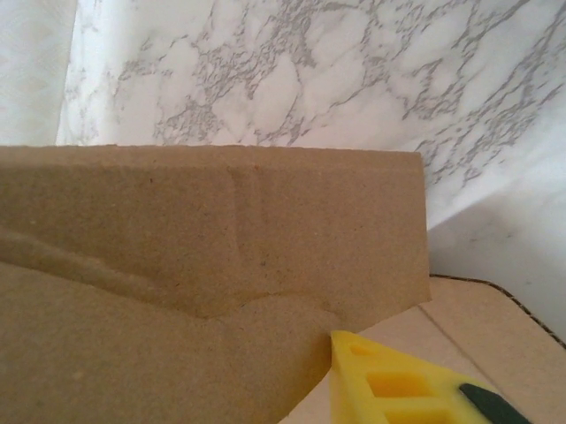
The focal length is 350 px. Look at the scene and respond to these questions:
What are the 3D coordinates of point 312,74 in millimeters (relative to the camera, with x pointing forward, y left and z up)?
(153, -13, 62)

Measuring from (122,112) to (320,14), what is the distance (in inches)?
7.62

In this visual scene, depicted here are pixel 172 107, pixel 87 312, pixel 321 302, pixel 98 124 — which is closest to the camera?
pixel 87 312

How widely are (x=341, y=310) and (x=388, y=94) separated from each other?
84 mm

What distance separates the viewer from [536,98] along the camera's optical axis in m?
0.105

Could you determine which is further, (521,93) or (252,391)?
(521,93)

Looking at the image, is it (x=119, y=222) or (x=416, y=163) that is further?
(x=416, y=163)

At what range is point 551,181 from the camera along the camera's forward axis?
109 mm

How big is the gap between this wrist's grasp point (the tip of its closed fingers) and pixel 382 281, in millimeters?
42

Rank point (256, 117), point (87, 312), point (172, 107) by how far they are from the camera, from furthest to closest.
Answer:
point (172, 107) > point (256, 117) > point (87, 312)

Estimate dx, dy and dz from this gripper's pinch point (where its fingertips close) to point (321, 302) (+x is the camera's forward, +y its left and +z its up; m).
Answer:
(0.007, -0.010, 0.011)

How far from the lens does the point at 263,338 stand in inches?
3.32

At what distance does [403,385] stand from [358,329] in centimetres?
3.7

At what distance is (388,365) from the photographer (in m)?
0.071

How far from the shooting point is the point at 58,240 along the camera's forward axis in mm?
63

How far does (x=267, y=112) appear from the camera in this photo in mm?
177

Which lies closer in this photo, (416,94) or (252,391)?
(252,391)

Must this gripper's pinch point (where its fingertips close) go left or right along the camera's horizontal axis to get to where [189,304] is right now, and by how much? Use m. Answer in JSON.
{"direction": "left", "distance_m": 0.021}

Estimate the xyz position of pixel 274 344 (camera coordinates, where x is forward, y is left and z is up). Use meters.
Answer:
(0.085, 0.002, -0.032)

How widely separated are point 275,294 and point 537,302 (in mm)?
97

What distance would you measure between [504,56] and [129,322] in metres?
0.128

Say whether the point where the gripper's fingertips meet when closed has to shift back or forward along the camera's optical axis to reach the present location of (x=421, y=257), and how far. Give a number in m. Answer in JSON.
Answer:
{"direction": "forward", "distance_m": 0.038}

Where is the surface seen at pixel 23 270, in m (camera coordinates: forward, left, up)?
(0.061, 0.046, -0.010)

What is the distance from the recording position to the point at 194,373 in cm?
6.6

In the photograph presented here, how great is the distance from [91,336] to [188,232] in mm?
27

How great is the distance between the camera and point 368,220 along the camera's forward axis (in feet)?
0.372

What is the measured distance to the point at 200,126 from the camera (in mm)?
215
